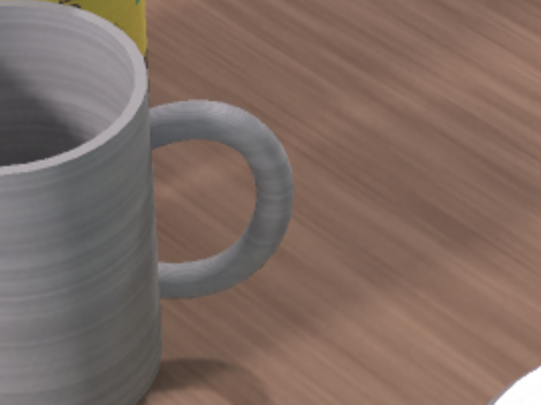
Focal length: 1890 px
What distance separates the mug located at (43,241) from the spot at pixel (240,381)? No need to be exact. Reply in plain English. I'd say 9 centimetres.
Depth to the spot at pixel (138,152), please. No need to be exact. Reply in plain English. It's roughly 47 centimetres from the lens.
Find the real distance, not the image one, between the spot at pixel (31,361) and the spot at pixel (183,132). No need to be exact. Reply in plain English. Around 7 centimetres.
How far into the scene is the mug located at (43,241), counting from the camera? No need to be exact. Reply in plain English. About 46 centimetres.
